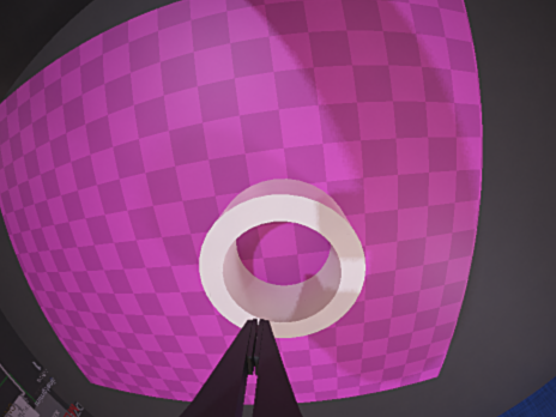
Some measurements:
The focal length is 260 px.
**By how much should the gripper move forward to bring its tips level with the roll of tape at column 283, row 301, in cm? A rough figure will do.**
8

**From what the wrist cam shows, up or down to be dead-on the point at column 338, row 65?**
up

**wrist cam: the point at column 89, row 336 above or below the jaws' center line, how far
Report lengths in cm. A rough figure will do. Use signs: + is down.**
15

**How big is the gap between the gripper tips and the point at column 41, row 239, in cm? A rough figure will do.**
29

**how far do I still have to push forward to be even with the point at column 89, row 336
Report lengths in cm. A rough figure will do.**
11

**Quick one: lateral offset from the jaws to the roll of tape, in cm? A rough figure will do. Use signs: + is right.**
1

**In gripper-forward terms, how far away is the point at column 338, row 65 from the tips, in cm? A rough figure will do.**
10

